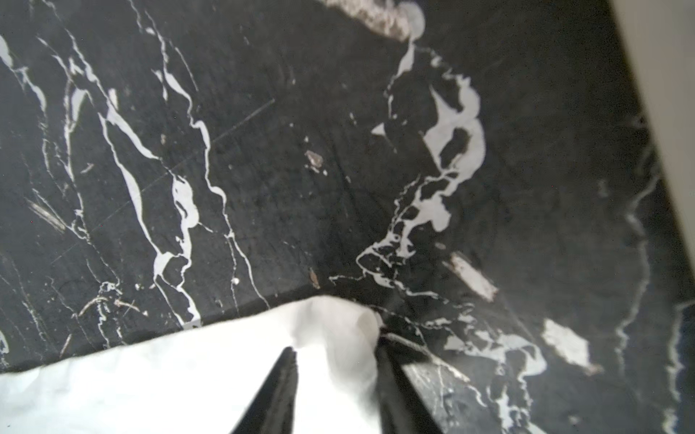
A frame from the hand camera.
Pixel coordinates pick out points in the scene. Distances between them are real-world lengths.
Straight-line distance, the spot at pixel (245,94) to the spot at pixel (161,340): 12 centimetres.
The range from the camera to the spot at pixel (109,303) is 13 centimetres.
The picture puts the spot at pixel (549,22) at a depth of 6 centimetres.
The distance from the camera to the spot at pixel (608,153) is 6 centimetres.
